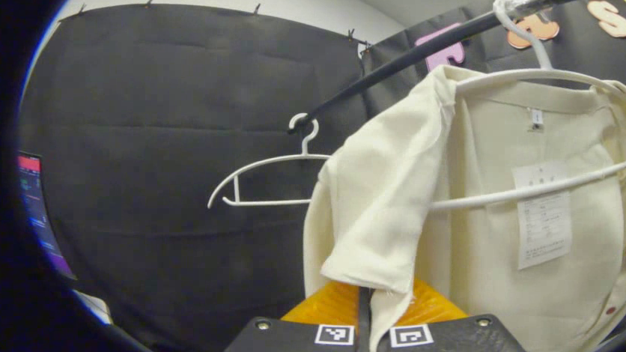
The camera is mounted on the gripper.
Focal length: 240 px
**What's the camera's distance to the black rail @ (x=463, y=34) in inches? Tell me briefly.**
The depth of the black rail @ (x=463, y=34) is 6.5 in.

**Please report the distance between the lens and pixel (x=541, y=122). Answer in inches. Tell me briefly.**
By my estimate, pixel (x=541, y=122) is 4.5 in from the camera.

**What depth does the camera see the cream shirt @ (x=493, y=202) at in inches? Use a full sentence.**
The camera sees the cream shirt @ (x=493, y=202) at a depth of 5.1 in.

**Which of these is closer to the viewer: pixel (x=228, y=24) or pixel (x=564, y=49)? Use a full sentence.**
In the depth comparison of pixel (x=228, y=24) and pixel (x=564, y=49), the closer one is pixel (x=564, y=49).

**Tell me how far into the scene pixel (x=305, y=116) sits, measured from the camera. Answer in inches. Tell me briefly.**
The z-distance from the camera to pixel (x=305, y=116) is 18.8 in.

